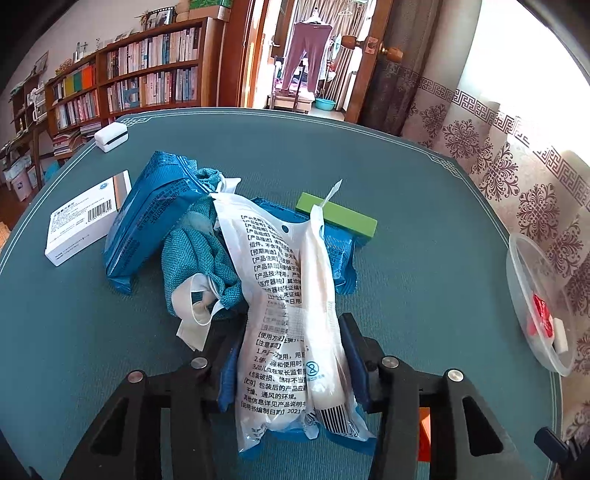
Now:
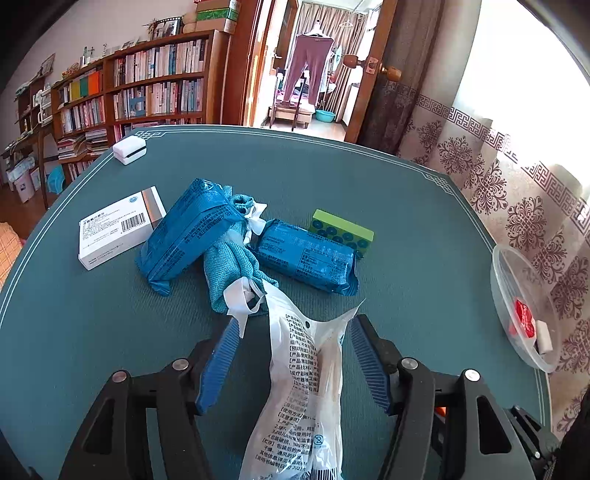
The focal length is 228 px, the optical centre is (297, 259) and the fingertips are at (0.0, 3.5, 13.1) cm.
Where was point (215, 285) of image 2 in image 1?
[168, 283]
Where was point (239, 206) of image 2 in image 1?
[203, 181]
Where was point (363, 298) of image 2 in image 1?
[363, 295]
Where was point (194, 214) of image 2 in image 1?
[146, 193]
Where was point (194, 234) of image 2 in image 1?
[147, 219]
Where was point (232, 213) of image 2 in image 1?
[190, 189]
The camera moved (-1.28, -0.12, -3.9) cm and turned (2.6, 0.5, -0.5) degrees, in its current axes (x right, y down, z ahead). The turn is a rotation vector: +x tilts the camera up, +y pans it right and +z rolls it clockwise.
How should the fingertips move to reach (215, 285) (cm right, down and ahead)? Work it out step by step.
In image 1: (168, 283)
Lens distortion: too large to triangulate
Depth by eye ~ 14.2 cm
Right of the camera ~ -5.4 cm
Down from the camera ~ 1.7 cm
Offset = (right, down, depth) - fingertips = (-5.4, 1.7, 14.2) - (0.0, 3.5, 13.1) = (-5.4, -1.8, 1.1) cm
Between the fingers? no
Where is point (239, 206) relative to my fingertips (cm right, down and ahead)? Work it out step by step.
In image 1: (203, 181)
Lens distortion: too large to triangulate
Depth by eye ~ 16.5 cm
Right of the camera ~ -4.4 cm
Down from the camera ~ -4.1 cm
Offset = (right, down, depth) - fingertips = (-4.4, -4.1, 16.5) - (0.0, 3.5, 13.1) = (-4.4, -7.6, 3.4) cm
Between the fingers? no
